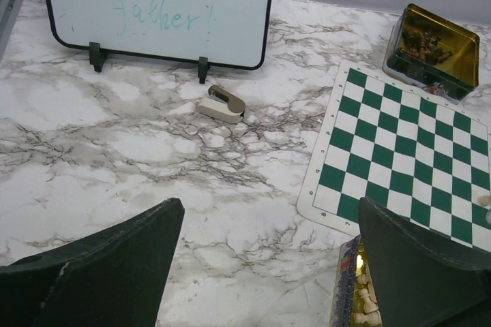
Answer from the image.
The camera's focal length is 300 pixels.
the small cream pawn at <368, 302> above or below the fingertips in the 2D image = below
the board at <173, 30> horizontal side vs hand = left
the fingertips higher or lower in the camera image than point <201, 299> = higher
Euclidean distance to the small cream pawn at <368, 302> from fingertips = 282 millimeters
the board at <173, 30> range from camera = 428 millimeters
